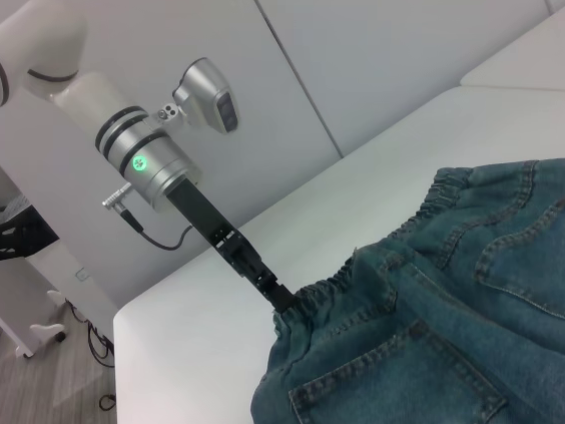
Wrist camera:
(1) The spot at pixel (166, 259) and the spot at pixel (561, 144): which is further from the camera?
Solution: The spot at pixel (166, 259).
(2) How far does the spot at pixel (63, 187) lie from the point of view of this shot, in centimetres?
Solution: Roughly 75.8cm.
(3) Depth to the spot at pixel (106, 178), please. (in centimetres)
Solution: Roughly 76.6cm.
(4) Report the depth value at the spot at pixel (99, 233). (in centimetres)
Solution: Roughly 79.0cm.
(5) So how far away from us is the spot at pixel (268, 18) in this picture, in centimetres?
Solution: Roughly 75.8cm.
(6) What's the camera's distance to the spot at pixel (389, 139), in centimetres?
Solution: Roughly 81.5cm.
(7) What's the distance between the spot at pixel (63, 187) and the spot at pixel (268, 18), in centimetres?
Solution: Roughly 32.7cm.
